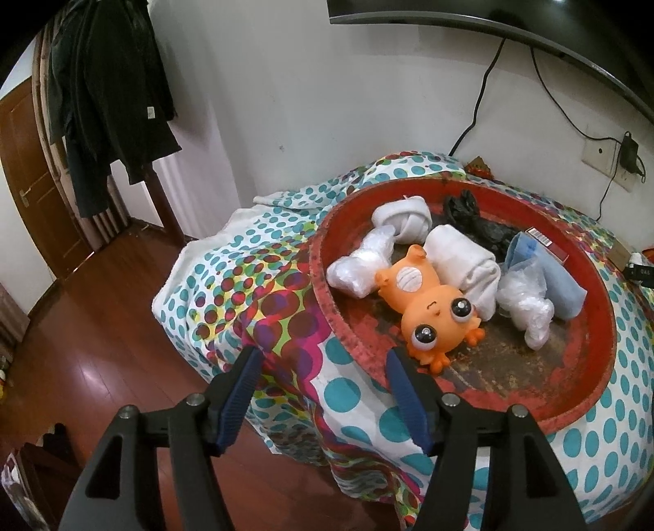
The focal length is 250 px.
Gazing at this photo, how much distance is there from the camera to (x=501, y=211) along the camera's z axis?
0.919 ft

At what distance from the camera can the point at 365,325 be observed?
0.192m

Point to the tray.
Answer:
(589,392)

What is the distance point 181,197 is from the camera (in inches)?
42.70

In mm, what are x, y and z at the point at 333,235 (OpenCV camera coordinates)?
(10, -44, 241)

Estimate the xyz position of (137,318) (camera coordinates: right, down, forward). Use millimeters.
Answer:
(-946, 190, 1021)

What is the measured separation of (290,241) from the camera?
468 mm

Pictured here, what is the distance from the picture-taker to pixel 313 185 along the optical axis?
2.187ft

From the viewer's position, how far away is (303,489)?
0.518 meters

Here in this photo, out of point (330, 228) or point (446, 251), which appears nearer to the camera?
point (446, 251)

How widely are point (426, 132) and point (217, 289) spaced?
0.508 metres

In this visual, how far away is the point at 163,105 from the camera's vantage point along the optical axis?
0.620 meters

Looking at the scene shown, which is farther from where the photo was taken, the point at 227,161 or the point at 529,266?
the point at 227,161

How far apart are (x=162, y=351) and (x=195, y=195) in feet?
2.349

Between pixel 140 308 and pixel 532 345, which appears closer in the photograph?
pixel 532 345

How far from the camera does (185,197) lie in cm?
106.4

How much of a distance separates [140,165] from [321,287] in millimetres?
655

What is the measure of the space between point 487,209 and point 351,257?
0.813 ft
